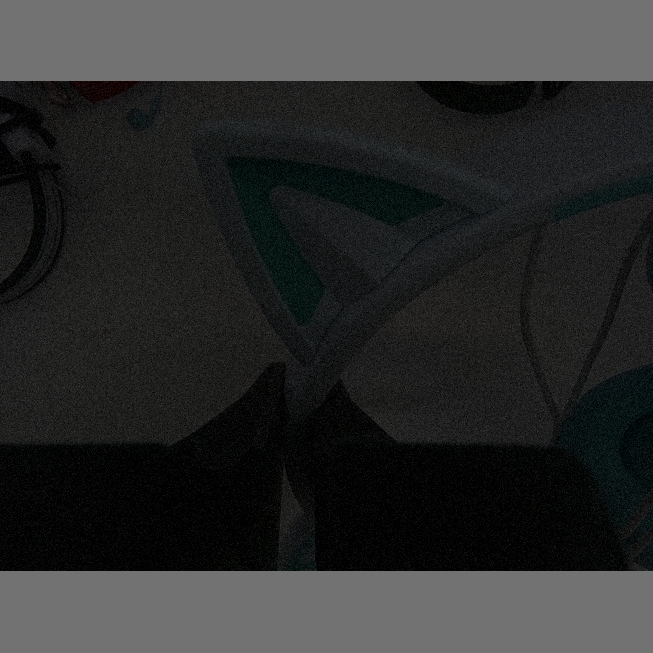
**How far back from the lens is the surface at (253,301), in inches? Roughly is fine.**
Around 14in.

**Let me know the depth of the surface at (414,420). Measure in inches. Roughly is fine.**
Around 13in.

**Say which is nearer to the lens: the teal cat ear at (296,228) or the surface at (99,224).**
The teal cat ear at (296,228).

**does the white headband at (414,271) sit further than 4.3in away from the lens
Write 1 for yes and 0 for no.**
0

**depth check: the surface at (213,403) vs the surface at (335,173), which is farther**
The surface at (213,403).

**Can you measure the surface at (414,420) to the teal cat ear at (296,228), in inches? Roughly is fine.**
Around 11in.

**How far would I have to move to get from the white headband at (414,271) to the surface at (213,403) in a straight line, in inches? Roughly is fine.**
Around 11in.

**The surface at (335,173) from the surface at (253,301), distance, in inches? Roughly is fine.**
Around 11in.

